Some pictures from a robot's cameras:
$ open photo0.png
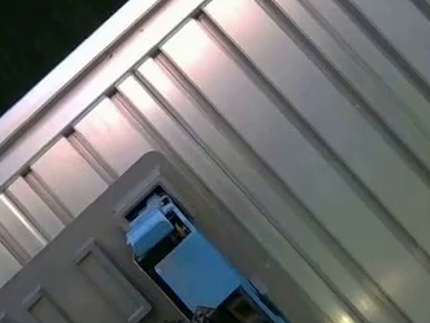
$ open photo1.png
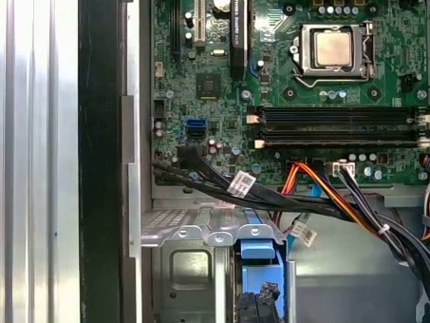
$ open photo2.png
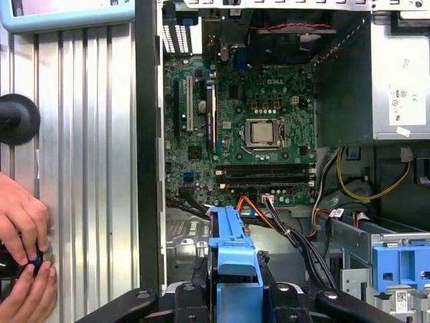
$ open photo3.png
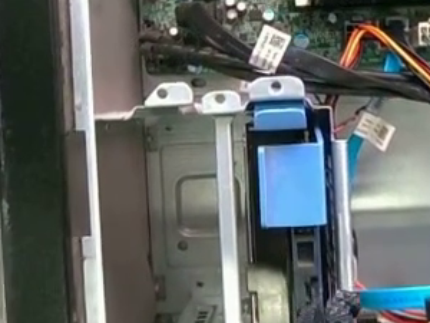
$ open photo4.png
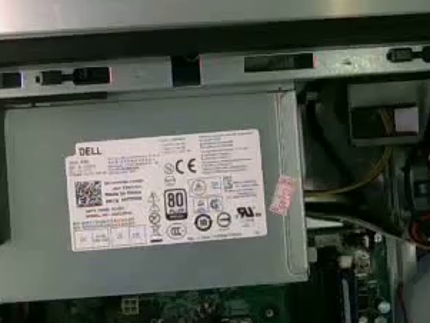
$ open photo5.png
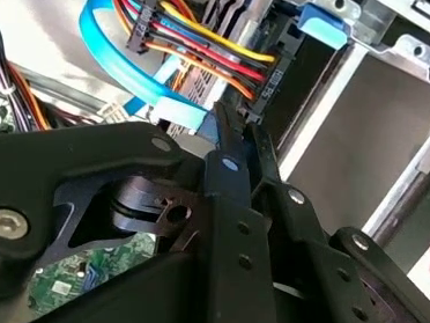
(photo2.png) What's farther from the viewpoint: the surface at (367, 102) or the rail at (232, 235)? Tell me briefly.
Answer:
The surface at (367, 102) lies farther out.
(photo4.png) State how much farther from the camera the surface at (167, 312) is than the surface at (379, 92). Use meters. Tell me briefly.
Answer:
Just about 0.132 m.
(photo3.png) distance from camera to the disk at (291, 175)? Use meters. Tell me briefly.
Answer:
0.181 m.
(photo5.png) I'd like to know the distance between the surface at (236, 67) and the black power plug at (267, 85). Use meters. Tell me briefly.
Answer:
My estimate is 0.013 m.
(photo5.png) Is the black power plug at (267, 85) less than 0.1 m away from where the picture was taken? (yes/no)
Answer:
No
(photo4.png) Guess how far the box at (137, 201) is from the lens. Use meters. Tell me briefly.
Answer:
Depth: 0.222 m.
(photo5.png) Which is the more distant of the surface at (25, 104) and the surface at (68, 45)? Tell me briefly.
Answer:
I think the surface at (68, 45).
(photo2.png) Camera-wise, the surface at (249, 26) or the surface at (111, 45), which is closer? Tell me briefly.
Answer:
Going with the surface at (249, 26).
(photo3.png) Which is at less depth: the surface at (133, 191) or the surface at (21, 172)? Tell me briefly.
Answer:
Looks like the surface at (21, 172).
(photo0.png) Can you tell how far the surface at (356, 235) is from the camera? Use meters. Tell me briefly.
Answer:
0.363 m, roughly.
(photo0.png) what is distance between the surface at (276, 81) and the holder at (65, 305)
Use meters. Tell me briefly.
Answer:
Around 0.205 m.
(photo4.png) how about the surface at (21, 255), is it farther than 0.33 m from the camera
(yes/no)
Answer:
No
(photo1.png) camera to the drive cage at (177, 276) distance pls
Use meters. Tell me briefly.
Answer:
Depth: 0.345 m.
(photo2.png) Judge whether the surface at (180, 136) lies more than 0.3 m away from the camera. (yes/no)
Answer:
Yes
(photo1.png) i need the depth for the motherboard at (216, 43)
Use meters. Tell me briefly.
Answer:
Somewhere near 0.330 m.
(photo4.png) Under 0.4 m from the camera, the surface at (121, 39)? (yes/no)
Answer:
Yes
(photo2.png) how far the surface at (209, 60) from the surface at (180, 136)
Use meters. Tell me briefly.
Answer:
Approximately 0.131 m.
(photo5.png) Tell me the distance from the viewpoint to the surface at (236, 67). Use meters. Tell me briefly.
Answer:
It's about 0.162 m away.
